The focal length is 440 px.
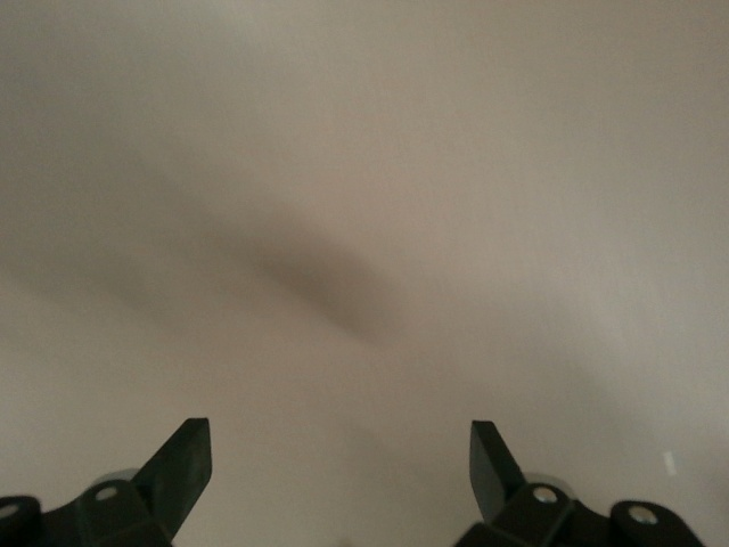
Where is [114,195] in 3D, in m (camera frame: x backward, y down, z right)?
(-0.215, -0.041, -0.124)

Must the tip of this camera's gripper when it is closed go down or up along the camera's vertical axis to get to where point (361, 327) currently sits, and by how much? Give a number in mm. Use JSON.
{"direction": "up", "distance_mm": 37}

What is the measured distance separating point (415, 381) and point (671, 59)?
19.4 cm

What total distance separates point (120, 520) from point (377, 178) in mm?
165

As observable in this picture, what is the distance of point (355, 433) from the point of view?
0.804 feet

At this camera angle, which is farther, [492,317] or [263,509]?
[263,509]

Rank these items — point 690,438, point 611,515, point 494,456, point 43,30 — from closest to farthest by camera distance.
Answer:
point 611,515, point 494,456, point 43,30, point 690,438

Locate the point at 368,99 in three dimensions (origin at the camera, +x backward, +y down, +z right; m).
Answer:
(-0.203, -0.082, 0.000)

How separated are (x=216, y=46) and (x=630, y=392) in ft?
0.890

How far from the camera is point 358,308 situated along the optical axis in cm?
22.7

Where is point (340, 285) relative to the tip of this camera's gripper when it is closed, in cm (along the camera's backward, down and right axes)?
(-6.0, -5.9, -0.4)

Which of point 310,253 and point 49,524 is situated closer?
point 49,524

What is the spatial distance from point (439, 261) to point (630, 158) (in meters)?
0.102

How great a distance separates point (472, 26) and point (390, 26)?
0.036 m

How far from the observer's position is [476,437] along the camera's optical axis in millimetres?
140

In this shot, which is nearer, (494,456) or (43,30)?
(494,456)

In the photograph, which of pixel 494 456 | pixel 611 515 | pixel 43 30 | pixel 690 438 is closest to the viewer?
pixel 611 515

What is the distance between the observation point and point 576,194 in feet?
0.696

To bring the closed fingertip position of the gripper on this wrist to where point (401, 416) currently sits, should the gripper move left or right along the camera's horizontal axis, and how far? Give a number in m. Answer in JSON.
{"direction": "right", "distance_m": 0.029}

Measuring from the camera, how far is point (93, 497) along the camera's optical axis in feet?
0.336

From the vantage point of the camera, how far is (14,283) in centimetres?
22.6

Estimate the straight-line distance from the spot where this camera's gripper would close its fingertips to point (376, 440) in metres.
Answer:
0.088

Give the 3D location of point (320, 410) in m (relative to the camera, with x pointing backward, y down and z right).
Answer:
(-0.242, 0.073, -0.026)

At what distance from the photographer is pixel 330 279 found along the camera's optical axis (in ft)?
0.734

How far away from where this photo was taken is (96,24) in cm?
19.6

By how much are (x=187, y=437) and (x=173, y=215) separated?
0.122 m

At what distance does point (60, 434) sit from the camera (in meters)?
0.247
